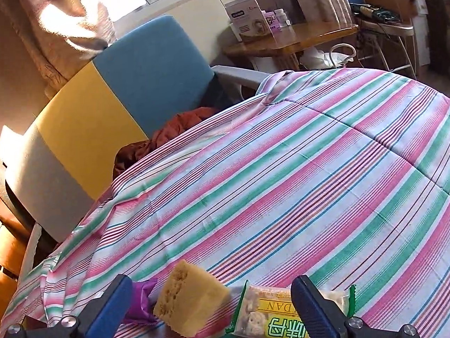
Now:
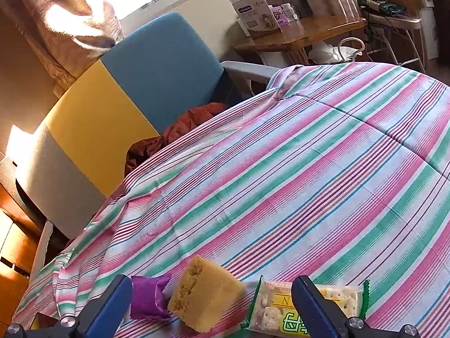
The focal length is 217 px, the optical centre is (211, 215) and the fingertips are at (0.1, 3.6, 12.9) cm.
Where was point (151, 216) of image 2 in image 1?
[138, 221]
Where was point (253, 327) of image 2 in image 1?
[238, 332]
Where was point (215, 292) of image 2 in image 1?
[201, 297]
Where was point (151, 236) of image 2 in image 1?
[137, 240]
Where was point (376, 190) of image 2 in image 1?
[363, 195]
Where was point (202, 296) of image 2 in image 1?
[187, 301]
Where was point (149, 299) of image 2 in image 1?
[135, 303]
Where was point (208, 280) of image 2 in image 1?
[194, 284]
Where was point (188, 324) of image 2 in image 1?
[173, 328]
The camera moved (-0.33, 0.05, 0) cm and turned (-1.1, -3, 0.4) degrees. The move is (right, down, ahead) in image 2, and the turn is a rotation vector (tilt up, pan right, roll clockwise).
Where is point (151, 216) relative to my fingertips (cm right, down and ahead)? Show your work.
In image 1: (138, 221)
Lens distortion: small
Corrected for the turn = (138, 221) rotated by (1.1, 3, -0.4) degrees = (150, 217)
Shift in x = 150 - 151 = -1 px, too small to triangulate
Estimated depth: about 35.5 cm
Right of the camera: about -10.1 cm
Down from the camera: about 0.2 cm
From the fingertips = (right, down, depth) - fingertips = (-10.1, 0.2, 35.5) - (0.1, 3.6, 12.9) = (-10.2, -3.4, 22.6) cm
Between the fingers? no
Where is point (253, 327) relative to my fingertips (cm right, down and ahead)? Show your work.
In image 1: (238, 332)
Lens distortion: too large to triangulate
Estimated depth: about 16.3 cm
Right of the camera: about 3.5 cm
Down from the camera: about 9.4 cm
From the fingertips = (right, down, depth) - fingertips = (3.5, 9.4, 16.3) - (0.1, 3.6, 12.9) = (3.4, 5.8, 3.4) cm
Between the fingers? no
